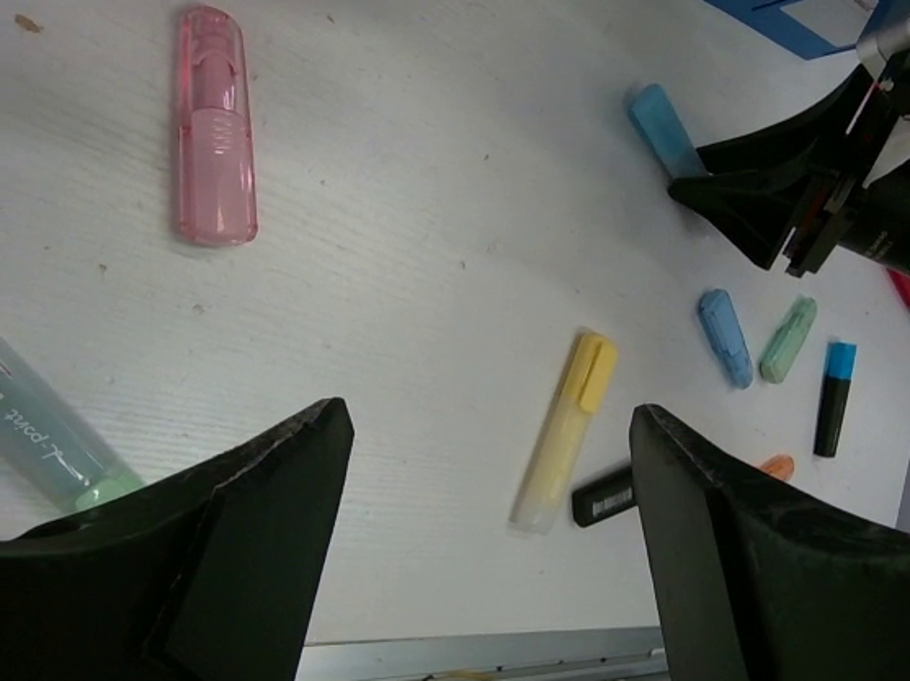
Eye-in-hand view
[request] Interpolating halfway from the pink highlighter at (216, 177) toward the green highlighter at (778, 356), is the new point to the left or right of where you started?
[reply] right
[request] Of the statements the green highlighter at (778, 356) is nearer or the pink highlighter at (216, 177) is nearer, regarding closeness to the lens, which one is an error?
[reply] the green highlighter is nearer
[request] Suppose the green highlighter at (778, 356) and a cup placed at the exact middle of the image trade positions. Which way does the cup travel, right or left?
[reply] right
[request] Sweeping your gaze down the frame from its upper edge, which would you notice first, the pink highlighter at (216, 177) or the green highlighter at (778, 356)?
[reply] the pink highlighter
[request] Suppose a radar at the camera lens pinged once. Would the echo off the green highlighter at (778, 356) arrive before the echo off the pink highlighter at (216, 177)?
[reply] no
